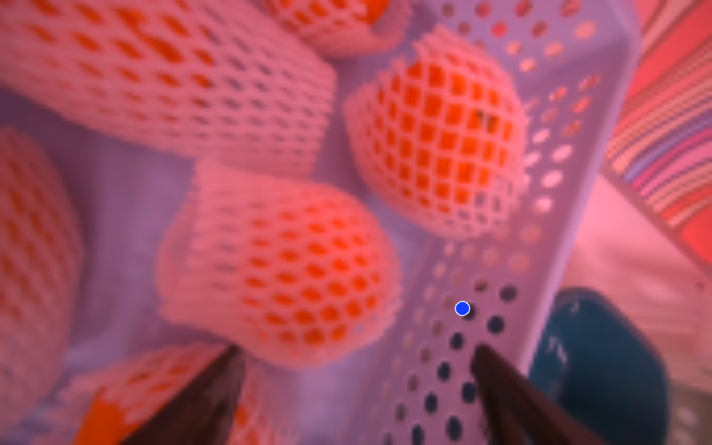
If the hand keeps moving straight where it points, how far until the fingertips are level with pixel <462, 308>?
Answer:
Roughly 3.4 centimetres.
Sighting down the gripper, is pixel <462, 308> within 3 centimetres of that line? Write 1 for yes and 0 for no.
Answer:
0
